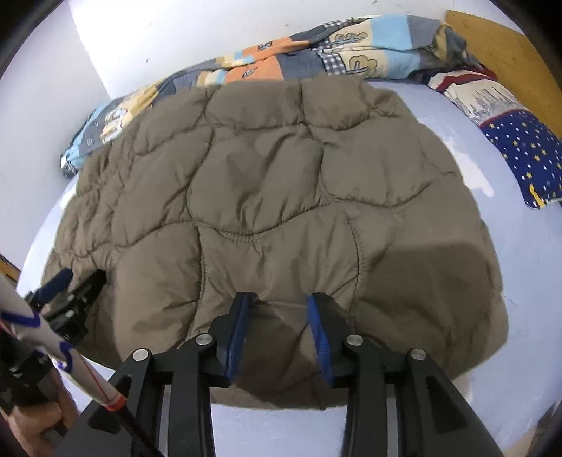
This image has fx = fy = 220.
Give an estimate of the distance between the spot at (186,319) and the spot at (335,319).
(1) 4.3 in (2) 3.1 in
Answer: (2) 3.1 in
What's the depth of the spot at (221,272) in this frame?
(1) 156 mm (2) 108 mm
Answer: (2) 108 mm
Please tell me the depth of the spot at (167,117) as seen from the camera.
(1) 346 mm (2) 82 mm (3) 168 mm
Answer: (3) 168 mm
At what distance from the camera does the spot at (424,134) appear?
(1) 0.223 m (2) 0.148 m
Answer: (2) 0.148 m
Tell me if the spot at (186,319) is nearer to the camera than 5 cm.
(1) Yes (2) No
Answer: (2) No
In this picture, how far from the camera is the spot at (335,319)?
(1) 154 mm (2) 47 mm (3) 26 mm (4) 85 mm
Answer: (4) 85 mm
